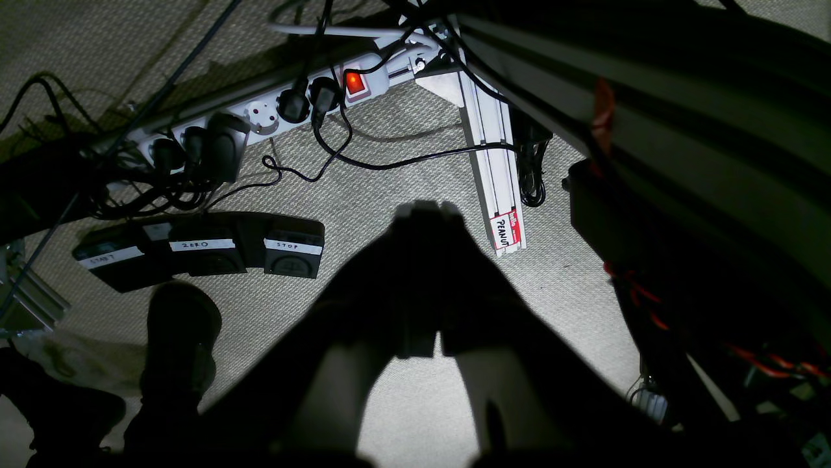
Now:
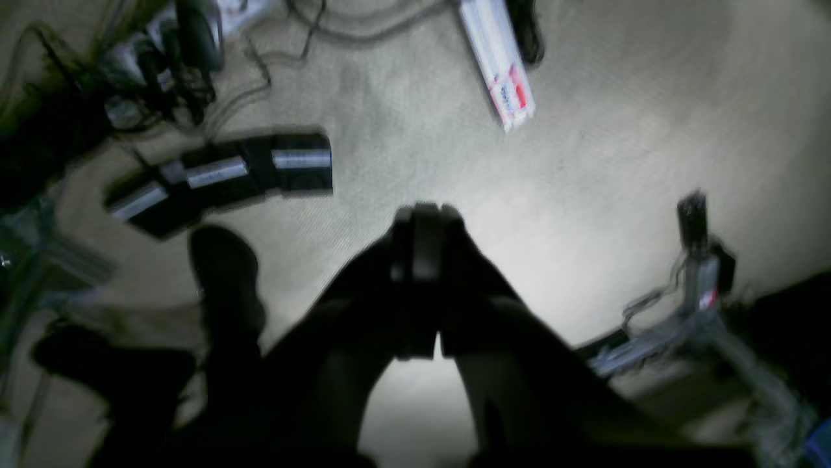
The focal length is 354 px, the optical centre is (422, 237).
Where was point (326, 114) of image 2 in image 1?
[327, 210]
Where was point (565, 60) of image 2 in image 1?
[562, 206]
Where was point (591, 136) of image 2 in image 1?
[573, 270]
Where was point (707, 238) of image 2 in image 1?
[664, 373]
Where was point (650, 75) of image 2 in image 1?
hidden
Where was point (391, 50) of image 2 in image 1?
[402, 168]
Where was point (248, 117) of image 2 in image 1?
[250, 202]
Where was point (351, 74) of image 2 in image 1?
[359, 180]
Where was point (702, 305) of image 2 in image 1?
hidden
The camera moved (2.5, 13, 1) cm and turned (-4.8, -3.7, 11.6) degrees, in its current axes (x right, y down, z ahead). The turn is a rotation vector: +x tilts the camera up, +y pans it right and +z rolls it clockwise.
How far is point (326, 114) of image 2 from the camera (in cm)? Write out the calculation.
Same point in image 1: (327, 210)
Lens distortion: small
Corrected for the turn = (327, 210) rotated by (4.8, 3.7, -11.6) degrees = (344, 198)
Parallax in y = 198 - 114 = 84 px
Pixels from centre = 198 - 237 = -39 px
Depth = (focal length × move down - pixels from centre × move ahead) / parallax = (354 × 13 - (-39) × 1) / 84 = (4602 - (-39)) / 84 = 4641 / 84 = 55.2 cm
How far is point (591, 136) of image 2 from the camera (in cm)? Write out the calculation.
Same point in image 1: (573, 270)
Lens distortion: small
Corrected for the turn = (573, 270) rotated by (4.8, 3.7, -11.6) degrees = (601, 207)
Parallax in y = 207 - 136 = 71 px
Pixels from centre = 207 - 237 = -30 px
Depth = (focal length × move down - pixels from centre × move ahead) / parallax = (354 × 13 - (-30) × 1) / 71 = (4602 - (-30)) / 71 = 4632 / 71 = 65.2 cm
